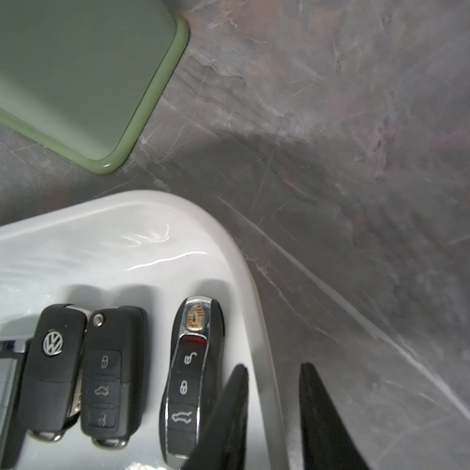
* **the black car key at (116, 328)_width:** 33 millimetres
* **the black car key at (116, 328) z-depth:** 149 millimetres
